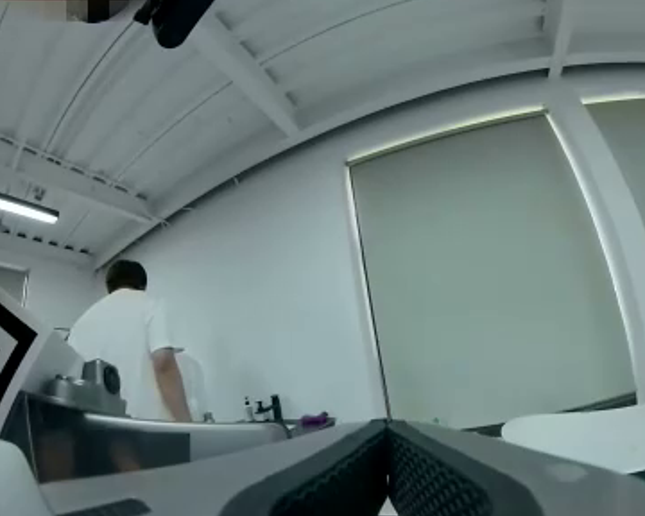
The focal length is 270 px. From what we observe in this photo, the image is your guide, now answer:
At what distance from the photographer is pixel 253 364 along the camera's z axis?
197.1 centimetres

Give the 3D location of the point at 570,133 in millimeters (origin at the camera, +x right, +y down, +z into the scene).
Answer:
(1583, -916, 1282)

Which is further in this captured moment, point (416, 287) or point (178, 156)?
point (178, 156)

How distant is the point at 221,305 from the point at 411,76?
2.299m

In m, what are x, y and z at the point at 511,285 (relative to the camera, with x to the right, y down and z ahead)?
(1.133, 0.146, 1.372)

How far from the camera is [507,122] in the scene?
164.0 centimetres

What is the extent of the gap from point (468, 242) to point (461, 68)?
1226mm

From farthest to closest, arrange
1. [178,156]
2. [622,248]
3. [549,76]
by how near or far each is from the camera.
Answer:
[178,156]
[549,76]
[622,248]

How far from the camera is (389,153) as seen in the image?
6.742 feet

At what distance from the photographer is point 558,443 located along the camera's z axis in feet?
2.265

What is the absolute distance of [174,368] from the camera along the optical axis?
1104mm

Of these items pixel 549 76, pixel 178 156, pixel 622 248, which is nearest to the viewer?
pixel 622 248

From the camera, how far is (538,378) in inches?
45.20

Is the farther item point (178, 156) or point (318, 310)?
point (178, 156)

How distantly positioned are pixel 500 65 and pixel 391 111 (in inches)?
33.71

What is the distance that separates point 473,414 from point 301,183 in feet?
6.742

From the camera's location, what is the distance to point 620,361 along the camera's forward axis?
0.907 metres

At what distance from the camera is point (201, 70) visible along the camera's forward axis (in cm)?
169.8

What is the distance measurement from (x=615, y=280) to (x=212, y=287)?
3.031 m

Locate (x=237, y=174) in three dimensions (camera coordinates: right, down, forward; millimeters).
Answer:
(-819, -792, 2613)

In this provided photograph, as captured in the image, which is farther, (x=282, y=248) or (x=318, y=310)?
(x=282, y=248)

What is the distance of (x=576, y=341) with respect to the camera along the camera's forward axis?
3.568ft

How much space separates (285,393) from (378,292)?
96.1 centimetres
